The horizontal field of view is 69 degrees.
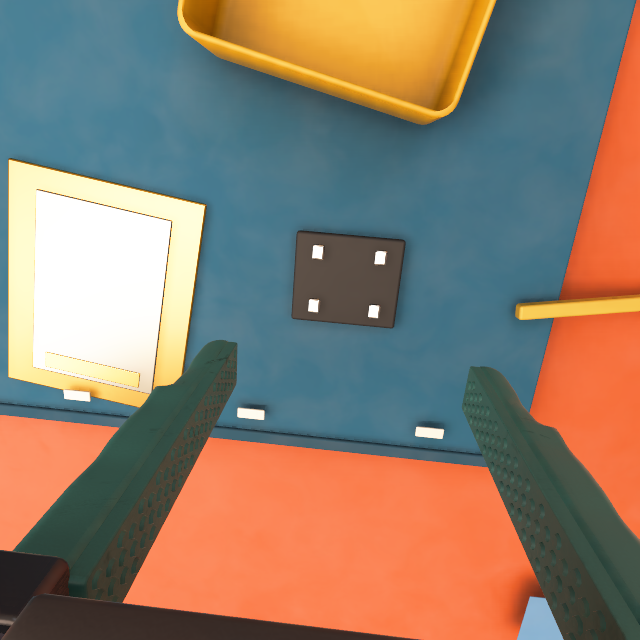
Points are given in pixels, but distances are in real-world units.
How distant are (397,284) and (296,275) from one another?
0.07 metres

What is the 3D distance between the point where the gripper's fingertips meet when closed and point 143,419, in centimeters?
7.6

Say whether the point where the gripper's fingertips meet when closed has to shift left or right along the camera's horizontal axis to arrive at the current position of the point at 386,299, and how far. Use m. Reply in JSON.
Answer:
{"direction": "right", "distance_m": 0.033}

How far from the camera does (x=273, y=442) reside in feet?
1.16

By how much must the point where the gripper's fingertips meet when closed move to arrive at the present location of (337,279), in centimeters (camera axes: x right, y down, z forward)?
(0.1, -4.6, 14.0)

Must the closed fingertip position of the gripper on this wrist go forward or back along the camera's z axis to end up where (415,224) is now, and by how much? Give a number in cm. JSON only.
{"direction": "forward", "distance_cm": 13.1}

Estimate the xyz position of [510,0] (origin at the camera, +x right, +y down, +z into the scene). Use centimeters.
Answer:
(10.4, -17.5, 25.6)

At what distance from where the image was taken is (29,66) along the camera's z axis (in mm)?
283

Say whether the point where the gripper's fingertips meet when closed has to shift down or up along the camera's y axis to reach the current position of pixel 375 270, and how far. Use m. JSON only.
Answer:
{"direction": "up", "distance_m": 0.052}

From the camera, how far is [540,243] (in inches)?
11.68

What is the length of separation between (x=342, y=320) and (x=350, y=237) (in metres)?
0.06

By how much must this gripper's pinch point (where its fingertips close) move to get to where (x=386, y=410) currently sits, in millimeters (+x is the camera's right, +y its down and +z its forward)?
(38, 46, 175)

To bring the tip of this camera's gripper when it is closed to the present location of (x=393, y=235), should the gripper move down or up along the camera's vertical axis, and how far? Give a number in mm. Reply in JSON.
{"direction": "up", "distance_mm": 74}

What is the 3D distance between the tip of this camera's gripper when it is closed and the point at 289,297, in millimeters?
159

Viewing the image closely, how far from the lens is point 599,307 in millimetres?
302

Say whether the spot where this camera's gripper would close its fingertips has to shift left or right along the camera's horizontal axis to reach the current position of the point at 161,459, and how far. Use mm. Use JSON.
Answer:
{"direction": "left", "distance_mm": 45}

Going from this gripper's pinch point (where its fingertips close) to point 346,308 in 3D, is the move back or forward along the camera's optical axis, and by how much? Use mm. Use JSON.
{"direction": "forward", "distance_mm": 146}

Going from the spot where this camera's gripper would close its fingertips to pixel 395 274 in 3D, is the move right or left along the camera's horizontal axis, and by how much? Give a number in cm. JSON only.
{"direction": "right", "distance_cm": 3.8}

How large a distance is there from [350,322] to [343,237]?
2.25 inches

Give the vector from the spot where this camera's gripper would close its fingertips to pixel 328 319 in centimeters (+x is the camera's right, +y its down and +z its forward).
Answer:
(-0.5, -2.0, 14.9)
